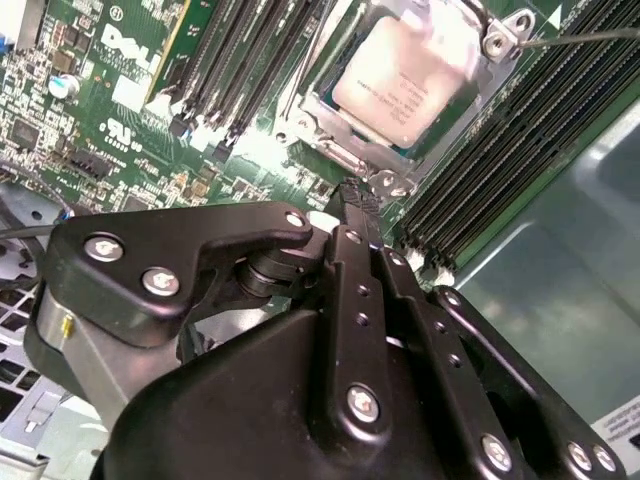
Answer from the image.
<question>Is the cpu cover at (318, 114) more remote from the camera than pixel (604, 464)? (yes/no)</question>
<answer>yes</answer>
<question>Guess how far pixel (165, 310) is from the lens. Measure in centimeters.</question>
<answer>Approximately 6.7 cm.</answer>
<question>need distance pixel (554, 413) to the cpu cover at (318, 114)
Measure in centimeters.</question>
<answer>About 13.6 cm.</answer>
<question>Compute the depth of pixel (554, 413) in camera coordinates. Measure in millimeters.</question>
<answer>88 mm.</answer>
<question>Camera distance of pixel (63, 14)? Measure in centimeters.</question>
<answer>16.0 cm, roughly.</answer>
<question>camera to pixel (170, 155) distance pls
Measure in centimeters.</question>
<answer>Pixel (170, 155) sits about 18.9 cm away.</answer>
